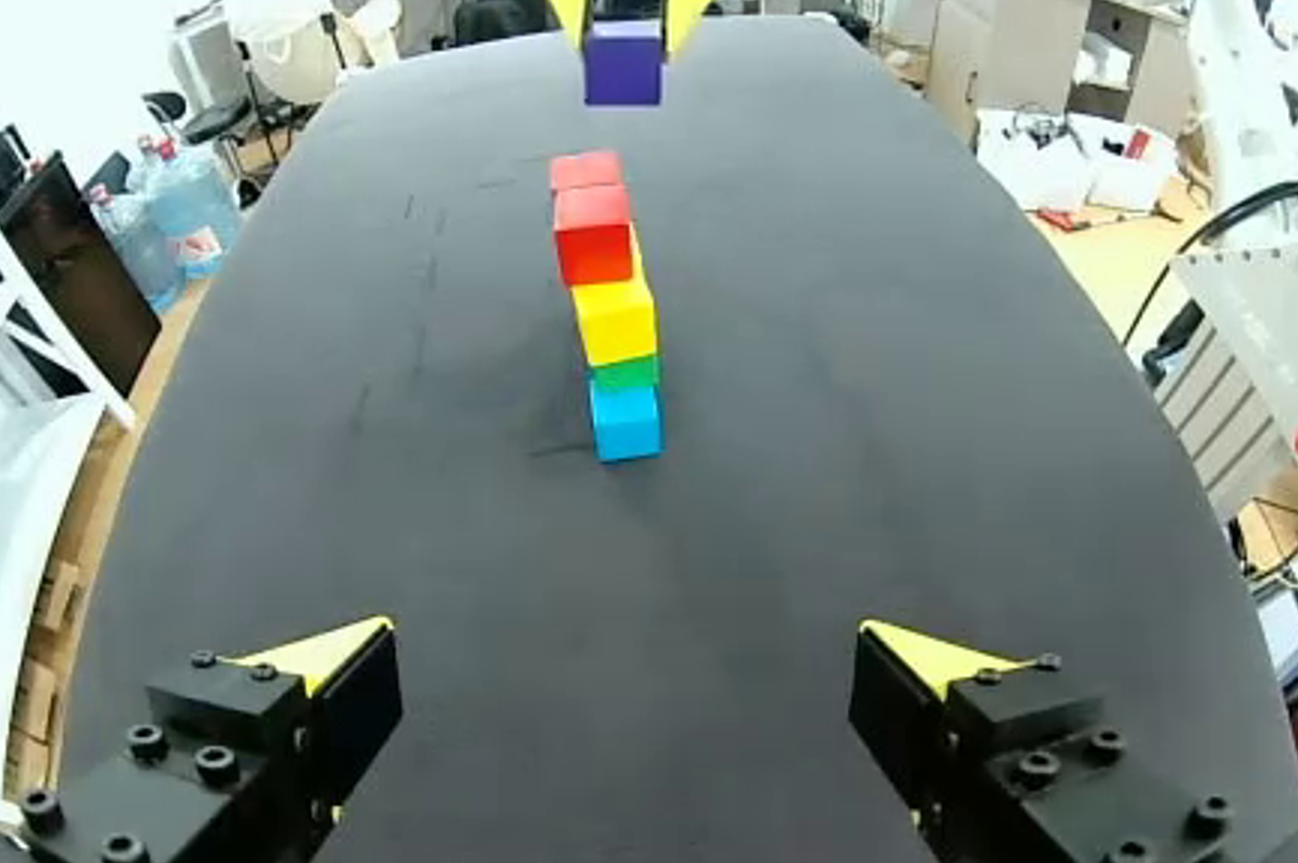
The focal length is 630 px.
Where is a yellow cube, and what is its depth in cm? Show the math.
Location: (616, 310)
Edges: (576, 315), (651, 296)
Size in pixels = √((651 − 576)² + (315 − 296)²) = 77 px
Actual size ≈ 3.2 cm
Distance = focal length × actual size / size in pixels = 630 × 3.2 / 77 = 26.2 cm
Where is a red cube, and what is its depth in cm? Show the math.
Location: (589, 214)
Edges: (556, 236), (631, 236)
Size in pixels = 631 − 556 = 75 px
Actual size ≈ 3.0 cm
Distance = focal length × actual size / size in pixels = 630 × 3.0 / 75 = 25.2 cm
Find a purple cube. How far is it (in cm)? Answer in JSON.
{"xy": [625, 49], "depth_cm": 21.7}
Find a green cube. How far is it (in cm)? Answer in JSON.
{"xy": [631, 373], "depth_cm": 28.4}
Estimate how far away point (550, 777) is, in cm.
21.9
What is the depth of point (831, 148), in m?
0.498
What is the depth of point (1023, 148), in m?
1.605
